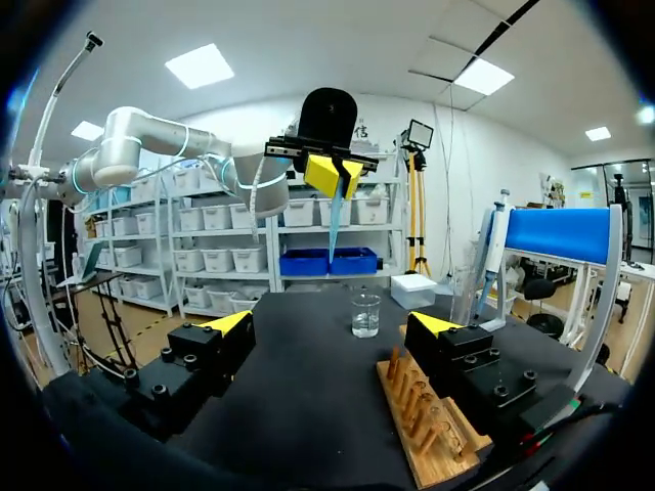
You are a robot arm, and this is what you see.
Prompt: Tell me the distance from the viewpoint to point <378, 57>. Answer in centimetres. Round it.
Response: Its depth is about 156 cm.

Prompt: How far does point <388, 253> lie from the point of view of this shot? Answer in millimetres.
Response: Close to 2425 mm.

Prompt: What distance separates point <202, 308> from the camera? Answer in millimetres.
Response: 1923 mm.

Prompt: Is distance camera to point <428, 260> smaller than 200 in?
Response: yes

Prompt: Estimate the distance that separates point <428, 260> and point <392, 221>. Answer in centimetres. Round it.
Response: Just about 73 cm.

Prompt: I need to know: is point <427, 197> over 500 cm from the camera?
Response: no

